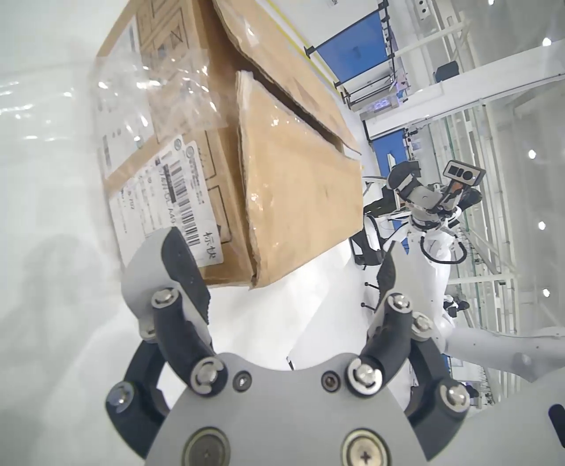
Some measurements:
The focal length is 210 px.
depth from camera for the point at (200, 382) 57 millimeters from the camera.
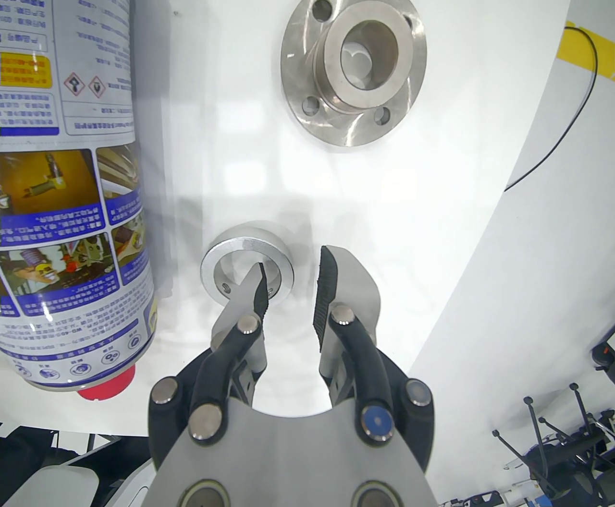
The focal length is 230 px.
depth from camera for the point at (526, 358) 1143 millimeters from the camera.
